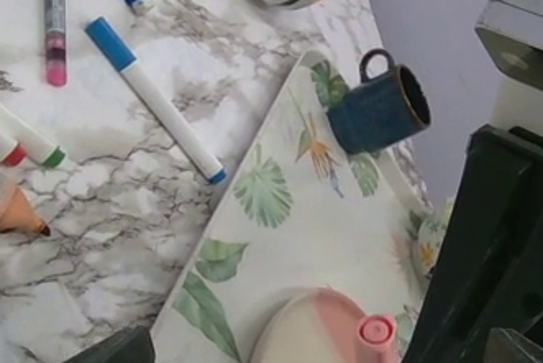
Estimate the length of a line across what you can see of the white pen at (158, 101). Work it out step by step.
Real size ~ 12.1 cm
Endpoints: (93, 23), (223, 180)
Size in pixels = sqrt((223 - 93)**2 + (180 - 23)**2) = 204 px
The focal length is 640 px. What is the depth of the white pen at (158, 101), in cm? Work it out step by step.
Distance from the camera = focal length * real size / size in pixels = 640 * 12.1 / 204 = 38.0 cm
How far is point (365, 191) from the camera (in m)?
0.629
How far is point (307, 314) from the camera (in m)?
0.455
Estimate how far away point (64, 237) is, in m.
0.320
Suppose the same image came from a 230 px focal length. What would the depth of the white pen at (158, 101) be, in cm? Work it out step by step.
Distance from the camera = focal length * real size / size in pixels = 230 * 12.1 / 204 = 13.6 cm
